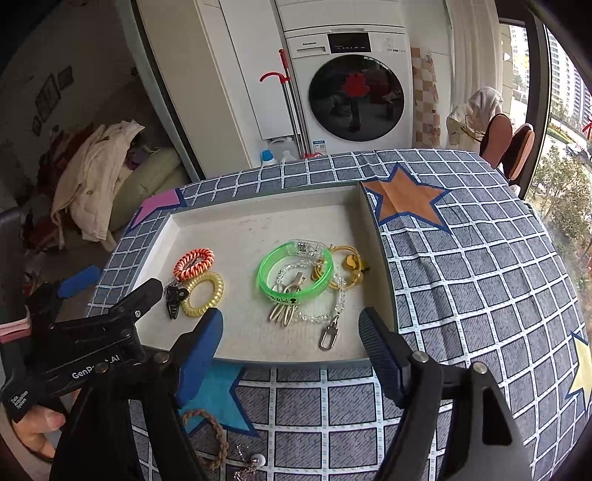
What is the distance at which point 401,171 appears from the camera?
31.6cm

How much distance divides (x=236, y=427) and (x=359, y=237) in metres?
0.230

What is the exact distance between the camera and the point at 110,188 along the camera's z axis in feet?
2.501

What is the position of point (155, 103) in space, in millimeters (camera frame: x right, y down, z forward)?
(-626, -697, 750)

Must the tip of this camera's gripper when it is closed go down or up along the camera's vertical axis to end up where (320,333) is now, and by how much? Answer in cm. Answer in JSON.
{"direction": "down", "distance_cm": 3.4}

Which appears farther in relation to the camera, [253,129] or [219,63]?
[253,129]

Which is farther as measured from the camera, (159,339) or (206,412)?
(159,339)

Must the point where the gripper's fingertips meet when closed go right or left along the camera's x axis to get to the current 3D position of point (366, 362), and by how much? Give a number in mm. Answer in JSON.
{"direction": "right", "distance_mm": 54}

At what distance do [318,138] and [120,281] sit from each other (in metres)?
1.143

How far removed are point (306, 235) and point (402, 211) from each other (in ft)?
0.428

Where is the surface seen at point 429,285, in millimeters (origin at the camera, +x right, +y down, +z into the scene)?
(138, 32, 194)

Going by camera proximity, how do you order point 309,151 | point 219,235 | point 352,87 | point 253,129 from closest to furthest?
1. point 219,235
2. point 352,87
3. point 253,129
4. point 309,151

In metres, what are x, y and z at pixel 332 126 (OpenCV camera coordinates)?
(0.222, -0.661, 1.052)

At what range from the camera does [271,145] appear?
1221 millimetres

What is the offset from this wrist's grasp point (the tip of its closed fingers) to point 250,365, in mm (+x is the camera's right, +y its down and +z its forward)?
(-31, 51, 30)

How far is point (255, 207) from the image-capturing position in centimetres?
30.4

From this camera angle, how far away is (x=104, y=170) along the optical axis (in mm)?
733

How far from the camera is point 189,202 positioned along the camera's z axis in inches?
15.50

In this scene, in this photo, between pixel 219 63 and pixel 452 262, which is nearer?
pixel 452 262

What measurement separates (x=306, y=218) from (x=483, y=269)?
0.750 feet

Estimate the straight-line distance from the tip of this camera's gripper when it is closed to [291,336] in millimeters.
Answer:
74

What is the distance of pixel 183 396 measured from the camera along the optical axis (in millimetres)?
61

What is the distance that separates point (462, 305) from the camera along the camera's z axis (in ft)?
0.550

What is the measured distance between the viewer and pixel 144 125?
35.50 inches

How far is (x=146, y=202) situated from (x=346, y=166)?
44.6 cm

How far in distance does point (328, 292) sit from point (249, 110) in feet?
3.869

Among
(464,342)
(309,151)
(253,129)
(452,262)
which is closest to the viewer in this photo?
(464,342)
